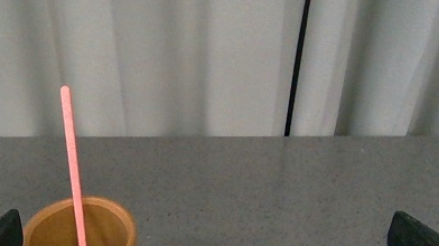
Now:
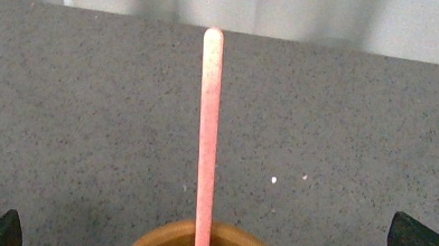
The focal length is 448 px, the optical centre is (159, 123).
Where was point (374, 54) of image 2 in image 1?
[212, 136]
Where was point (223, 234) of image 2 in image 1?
[89, 200]
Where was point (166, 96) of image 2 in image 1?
[66, 182]
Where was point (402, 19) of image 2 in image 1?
[221, 109]
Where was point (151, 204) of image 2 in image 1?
out of view
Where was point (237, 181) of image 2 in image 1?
hidden
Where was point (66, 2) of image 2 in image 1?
out of view
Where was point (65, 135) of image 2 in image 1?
out of view
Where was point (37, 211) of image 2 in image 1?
out of view
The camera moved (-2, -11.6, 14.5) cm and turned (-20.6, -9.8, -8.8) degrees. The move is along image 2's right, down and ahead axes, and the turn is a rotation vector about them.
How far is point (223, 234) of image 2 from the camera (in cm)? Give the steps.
Match in image 1: (89, 200)
Lens distortion: small
Corrected for the turn = (89, 200) rotated by (20.6, 9.8, 8.8) degrees = (168, 32)
Shift in y = 32 - 234 = -202 px
Pixels from centre = 32 - 123 = -91 px
Depth = (focal length * move down - pixels from centre * move ahead) / shift = (448 * (-11.6) - (-91) * 14.5) / (-202) = (-5196.8 - (-1319.5)) / (-202) = -3877.3 / (-202) = 19.2 cm
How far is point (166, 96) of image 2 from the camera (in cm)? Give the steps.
Match in image 1: (66, 182)
Lens distortion: small
Corrected for the turn = (66, 182) rotated by (20.6, 9.8, 8.8) degrees = (148, 10)
Shift in y = 10 - 96 = -86 px
Pixels from centre = 10 - 123 = -113 px
Depth = (focal length * move down - pixels from centre * move ahead) / shift = (448 * (-11.6) - (-113) * 14.5) / (-86) = (-5196.8 - (-1638.5)) / (-86) = -3558.3 / (-86) = 41.4 cm
